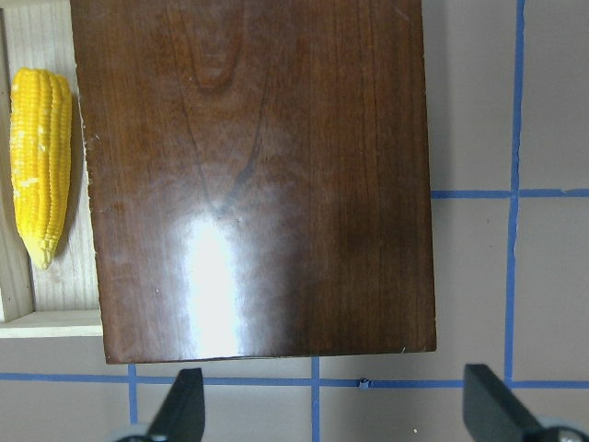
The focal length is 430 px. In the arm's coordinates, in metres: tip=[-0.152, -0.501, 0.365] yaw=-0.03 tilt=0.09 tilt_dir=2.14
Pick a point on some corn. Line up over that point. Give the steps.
Corn: at (40, 94)
Spot straight below the gripper: (326, 289)
Gap right in the image ≈ -0.245 m
Gap up in the image ≈ 0.164 m
Image right, in the arm's axes = (cos(yaw), sin(yaw)) = (cos(-0.03), sin(-0.03)) = (1.000, -0.030)
Image up, in the arm's axes = (-sin(yaw), cos(yaw)) = (0.030, 1.000)
Move = gap right × image right + gap up × image up = -0.245 × (1.000, -0.030) + 0.164 × (0.030, 1.000) = (-0.240, 0.171) m
New position = tip + move = (-0.152, -0.501) + (-0.240, 0.171) = (-0.392, -0.330) m
Length of the move = √((-0.240)² + 0.171²) = 0.295 m
Lined up before moving (within 0.02 m)? 0.295 ≥ 0.02, so no
